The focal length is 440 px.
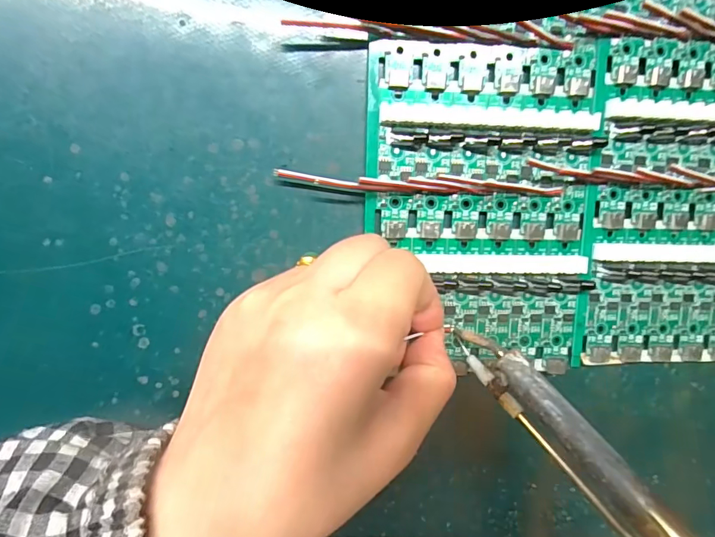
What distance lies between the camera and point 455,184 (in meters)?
0.19

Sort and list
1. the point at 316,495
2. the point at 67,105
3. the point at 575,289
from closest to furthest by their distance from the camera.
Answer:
the point at 316,495, the point at 67,105, the point at 575,289

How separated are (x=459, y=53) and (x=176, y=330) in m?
0.17

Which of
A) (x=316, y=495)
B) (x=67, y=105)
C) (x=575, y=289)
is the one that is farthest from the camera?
(x=575, y=289)

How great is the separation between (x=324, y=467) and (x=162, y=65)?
0.543 feet

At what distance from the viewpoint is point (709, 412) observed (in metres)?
0.22

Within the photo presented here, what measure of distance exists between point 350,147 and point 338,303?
0.09 metres

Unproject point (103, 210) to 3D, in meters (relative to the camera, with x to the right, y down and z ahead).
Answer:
(-0.106, -0.024, 0.183)

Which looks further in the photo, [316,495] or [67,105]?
[67,105]

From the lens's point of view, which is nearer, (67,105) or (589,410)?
(67,105)

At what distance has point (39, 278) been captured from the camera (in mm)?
183

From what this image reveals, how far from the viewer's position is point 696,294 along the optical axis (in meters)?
0.21

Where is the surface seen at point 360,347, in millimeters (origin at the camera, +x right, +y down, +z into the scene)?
(1, 23, 127)

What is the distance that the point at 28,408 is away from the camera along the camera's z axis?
18.6 centimetres

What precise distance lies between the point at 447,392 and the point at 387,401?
3.0 centimetres

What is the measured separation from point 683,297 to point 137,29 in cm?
27.2

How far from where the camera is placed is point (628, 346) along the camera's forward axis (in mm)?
211

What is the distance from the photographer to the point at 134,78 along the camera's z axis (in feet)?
0.58

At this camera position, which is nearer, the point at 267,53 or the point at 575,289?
the point at 267,53

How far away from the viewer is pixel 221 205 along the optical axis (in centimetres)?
18.9

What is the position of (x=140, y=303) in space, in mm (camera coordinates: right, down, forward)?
(-94, 15, 188)

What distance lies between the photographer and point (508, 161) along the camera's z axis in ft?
0.64

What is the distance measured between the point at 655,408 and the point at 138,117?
27.8 cm
